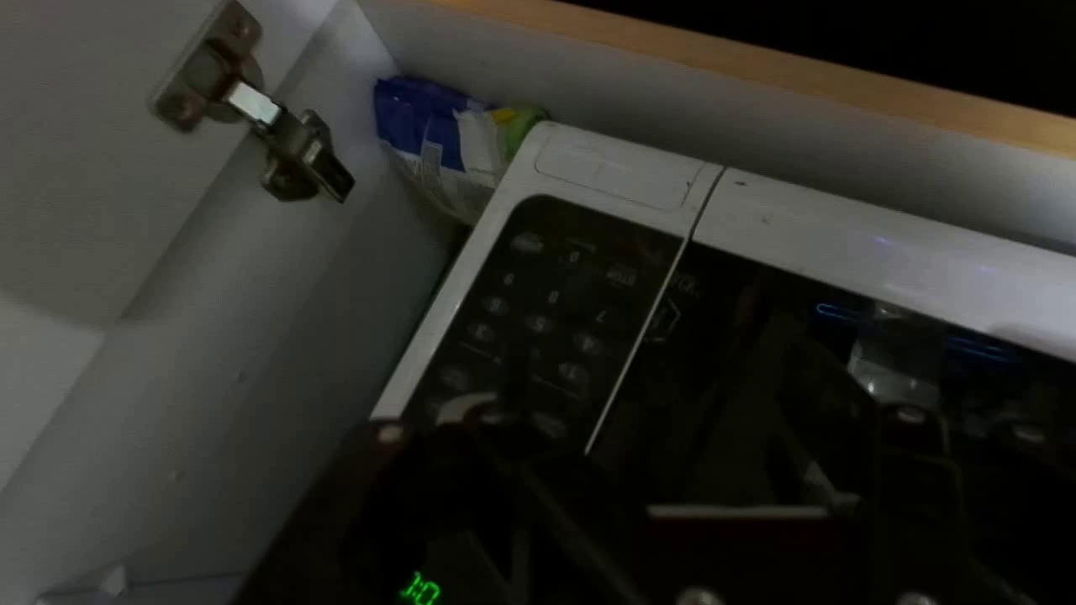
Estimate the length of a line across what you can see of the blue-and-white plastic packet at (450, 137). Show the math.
True span ≈ 7.3 cm
Opposite edges: (433, 204), (462, 93)
Span in the image = √((462 − 433)² + (204 − 93)²) = 115 px
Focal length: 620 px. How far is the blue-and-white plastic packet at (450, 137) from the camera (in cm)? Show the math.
Distance = focal length × true span / span in the image = 620 × 7.3 / 115 = 39.4 cm
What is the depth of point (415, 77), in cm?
37.3
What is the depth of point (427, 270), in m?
0.475
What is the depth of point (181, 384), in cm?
31.7
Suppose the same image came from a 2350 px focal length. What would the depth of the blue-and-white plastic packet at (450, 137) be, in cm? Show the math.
Distance = focal length × true span / span in the image = 2350 × 7.3 / 115 = 149.2 cm
